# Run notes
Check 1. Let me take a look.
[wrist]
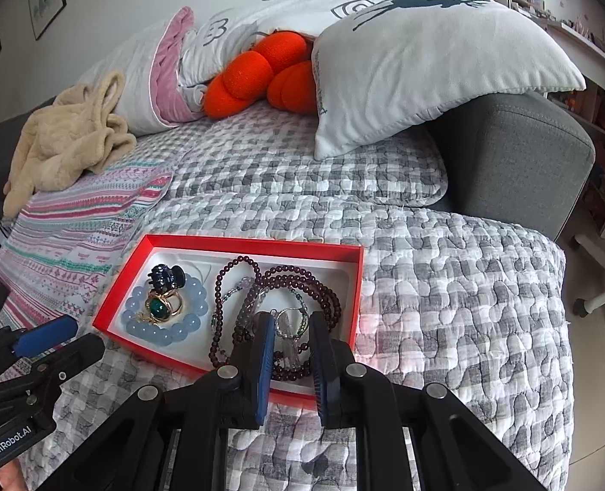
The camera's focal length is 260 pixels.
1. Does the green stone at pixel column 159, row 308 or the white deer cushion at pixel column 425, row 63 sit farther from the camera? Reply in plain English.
The white deer cushion sits farther back.
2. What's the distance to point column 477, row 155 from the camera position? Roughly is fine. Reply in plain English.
Estimated at 0.23 metres.
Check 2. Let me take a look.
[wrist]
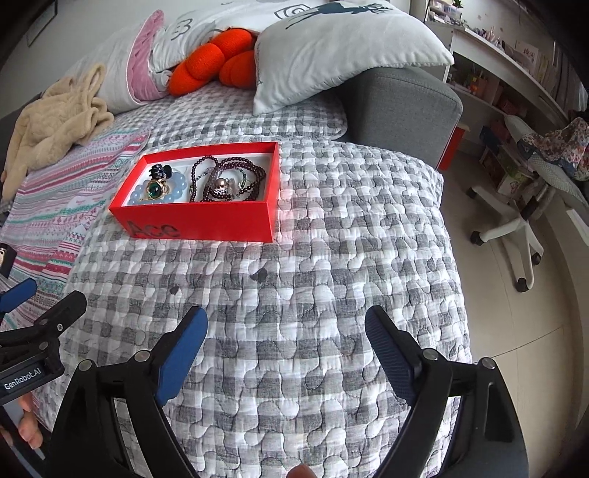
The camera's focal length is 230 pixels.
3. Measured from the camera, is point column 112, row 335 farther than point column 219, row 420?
yes
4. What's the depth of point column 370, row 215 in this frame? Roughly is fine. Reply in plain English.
About 0.24 metres.
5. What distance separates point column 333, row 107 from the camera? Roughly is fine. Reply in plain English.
The depth is 0.43 metres.
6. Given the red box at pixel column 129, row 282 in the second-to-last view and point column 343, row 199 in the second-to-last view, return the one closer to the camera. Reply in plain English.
Going with the red box at pixel column 129, row 282 in the second-to-last view.
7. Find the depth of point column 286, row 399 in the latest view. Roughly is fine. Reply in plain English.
Somewhere near 0.14 metres.
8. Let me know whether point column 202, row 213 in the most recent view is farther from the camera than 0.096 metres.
yes
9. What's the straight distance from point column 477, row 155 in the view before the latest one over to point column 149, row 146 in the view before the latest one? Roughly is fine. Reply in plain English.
0.80 metres
